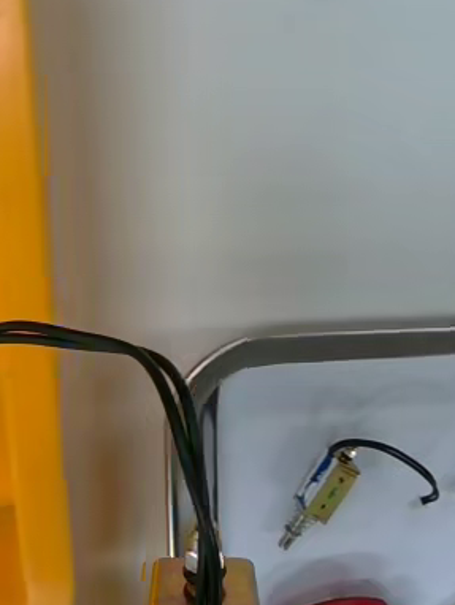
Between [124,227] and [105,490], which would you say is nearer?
[124,227]

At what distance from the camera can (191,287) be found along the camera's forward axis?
0.840ft

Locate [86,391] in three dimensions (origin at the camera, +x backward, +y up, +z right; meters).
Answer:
(-0.258, -0.038, -0.059)

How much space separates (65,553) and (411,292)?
17.7cm

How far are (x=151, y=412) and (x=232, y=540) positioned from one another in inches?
3.05

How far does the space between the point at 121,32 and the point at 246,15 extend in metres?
0.05

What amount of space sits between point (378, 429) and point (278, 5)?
181mm

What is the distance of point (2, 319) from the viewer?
0.584 feet

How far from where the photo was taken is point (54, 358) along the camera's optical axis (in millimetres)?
186

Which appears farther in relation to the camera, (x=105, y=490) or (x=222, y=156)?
(x=105, y=490)

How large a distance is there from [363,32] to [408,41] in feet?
0.06

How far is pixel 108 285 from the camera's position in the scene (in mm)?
250

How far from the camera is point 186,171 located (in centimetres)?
24.5

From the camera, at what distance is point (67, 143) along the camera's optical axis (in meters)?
0.23

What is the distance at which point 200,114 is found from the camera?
241 millimetres

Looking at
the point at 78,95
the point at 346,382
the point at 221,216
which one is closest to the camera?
the point at 78,95

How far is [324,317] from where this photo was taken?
0.886ft

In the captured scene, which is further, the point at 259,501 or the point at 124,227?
the point at 259,501

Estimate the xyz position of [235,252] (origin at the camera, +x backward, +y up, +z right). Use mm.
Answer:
(-256, 20, 3)

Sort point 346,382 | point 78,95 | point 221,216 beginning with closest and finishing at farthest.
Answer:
point 78,95 < point 221,216 < point 346,382

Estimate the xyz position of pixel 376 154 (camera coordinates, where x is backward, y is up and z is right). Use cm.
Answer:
(-25.7, 5.9, 5.9)

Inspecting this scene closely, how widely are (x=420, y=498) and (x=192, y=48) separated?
0.23 metres

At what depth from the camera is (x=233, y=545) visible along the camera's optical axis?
0.943 feet
